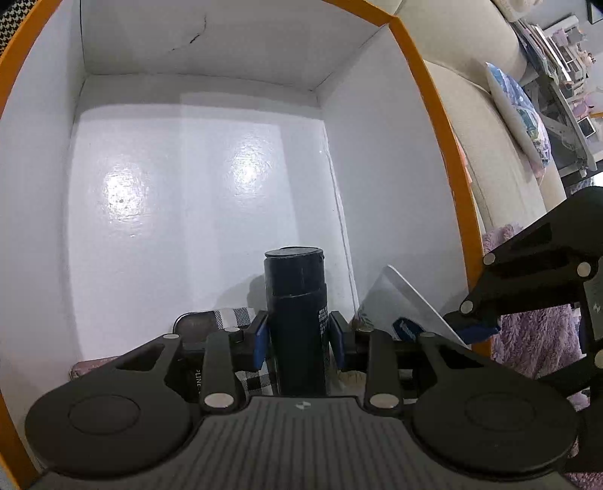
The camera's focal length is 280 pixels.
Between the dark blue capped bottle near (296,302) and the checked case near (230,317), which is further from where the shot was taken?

the checked case

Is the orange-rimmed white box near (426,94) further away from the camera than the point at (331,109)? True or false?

false

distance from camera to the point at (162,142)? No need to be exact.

16 centimetres

